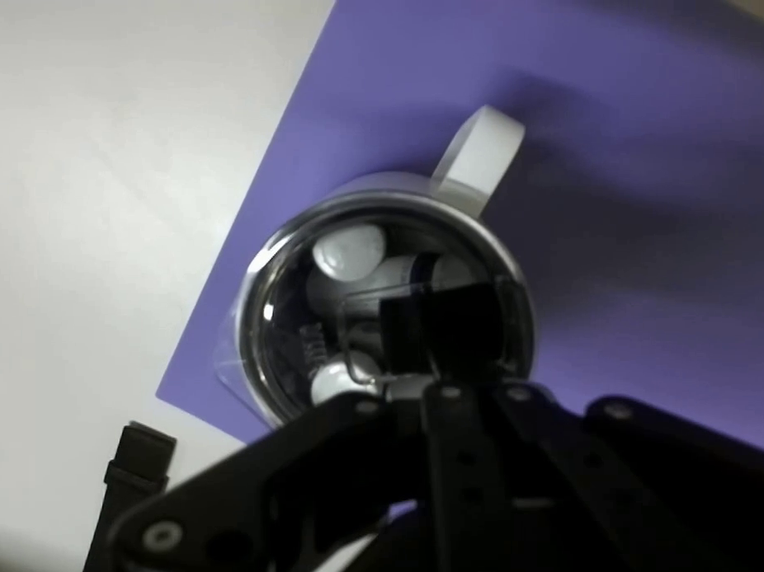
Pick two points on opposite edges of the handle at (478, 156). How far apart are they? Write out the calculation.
Real span ~ 3.1 cm
Opposite edges: (450, 205), (503, 114)
Span in pixels = sqrt((503 - 450)**2 + (205 - 114)**2) = 105 px
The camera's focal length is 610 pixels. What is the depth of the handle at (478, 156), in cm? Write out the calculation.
Distance from the camera = focal length * real span / span in pixels = 610 * 3.1 / 105 = 18.0 cm
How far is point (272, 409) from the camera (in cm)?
18.9
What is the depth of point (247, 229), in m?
0.271
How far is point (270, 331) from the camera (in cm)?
18.3
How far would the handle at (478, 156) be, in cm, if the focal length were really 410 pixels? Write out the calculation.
Distance from the camera = focal length * real span / span in pixels = 410 * 3.1 / 105 = 12.1 cm
